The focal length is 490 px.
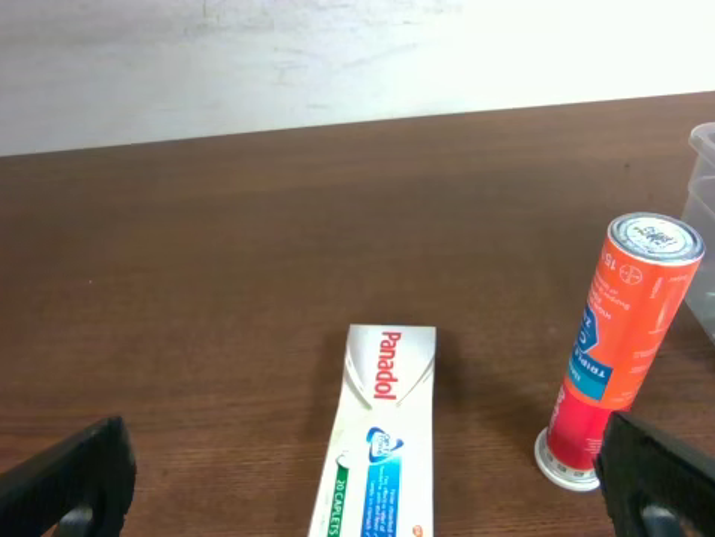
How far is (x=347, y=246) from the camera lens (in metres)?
0.394

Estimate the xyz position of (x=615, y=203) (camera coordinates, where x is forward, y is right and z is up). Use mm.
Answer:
(403, 220, 55)

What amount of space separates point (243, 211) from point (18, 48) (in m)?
0.340

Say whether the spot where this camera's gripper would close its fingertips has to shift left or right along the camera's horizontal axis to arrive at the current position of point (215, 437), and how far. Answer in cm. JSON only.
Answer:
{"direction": "left", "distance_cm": 8.0}

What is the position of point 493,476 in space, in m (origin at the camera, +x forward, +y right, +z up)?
(0.233, 0.067, -0.101)

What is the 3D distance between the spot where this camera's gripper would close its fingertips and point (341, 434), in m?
0.141

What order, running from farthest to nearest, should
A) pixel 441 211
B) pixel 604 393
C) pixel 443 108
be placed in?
1. pixel 443 108
2. pixel 441 211
3. pixel 604 393

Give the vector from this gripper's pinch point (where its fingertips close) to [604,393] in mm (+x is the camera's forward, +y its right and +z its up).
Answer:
(87, 93, -14)

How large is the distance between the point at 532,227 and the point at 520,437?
0.637 feet

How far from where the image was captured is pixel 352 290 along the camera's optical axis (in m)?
0.352

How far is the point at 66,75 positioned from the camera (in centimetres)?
55.7

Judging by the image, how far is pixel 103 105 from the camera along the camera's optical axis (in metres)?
0.578

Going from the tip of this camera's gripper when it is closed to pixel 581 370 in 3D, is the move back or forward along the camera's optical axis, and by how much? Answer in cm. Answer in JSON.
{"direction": "forward", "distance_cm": 8.9}

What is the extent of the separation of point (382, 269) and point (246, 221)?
144 mm

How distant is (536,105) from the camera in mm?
576

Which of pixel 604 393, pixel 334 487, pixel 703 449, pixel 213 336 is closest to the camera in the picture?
pixel 604 393

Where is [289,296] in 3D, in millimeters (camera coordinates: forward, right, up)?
(353, -49, -20)

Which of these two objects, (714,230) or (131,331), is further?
(131,331)

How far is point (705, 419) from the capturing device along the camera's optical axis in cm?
24.4

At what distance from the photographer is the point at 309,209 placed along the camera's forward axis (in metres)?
0.443

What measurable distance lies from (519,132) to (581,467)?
400 mm

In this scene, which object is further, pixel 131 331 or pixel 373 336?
pixel 131 331

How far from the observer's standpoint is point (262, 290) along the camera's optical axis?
14.25 inches

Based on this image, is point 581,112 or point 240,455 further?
point 581,112

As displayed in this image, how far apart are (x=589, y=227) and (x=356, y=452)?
0.272 m

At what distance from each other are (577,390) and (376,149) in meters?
0.386

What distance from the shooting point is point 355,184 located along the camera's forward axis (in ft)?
1.549
